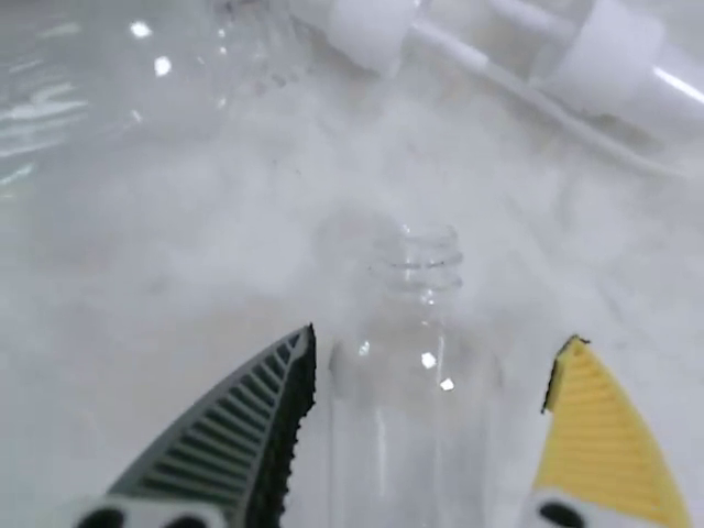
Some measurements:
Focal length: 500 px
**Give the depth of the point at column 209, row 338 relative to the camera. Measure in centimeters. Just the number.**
14.9

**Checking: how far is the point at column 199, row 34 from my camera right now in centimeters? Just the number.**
13.1

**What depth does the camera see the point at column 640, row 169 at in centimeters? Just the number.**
12.4

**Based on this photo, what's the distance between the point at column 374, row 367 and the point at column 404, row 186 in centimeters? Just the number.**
5.0

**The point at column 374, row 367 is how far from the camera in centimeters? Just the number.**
13.7

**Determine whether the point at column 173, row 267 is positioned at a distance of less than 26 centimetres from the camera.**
Yep.

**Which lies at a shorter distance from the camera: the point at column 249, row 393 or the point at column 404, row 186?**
point at column 249, row 393

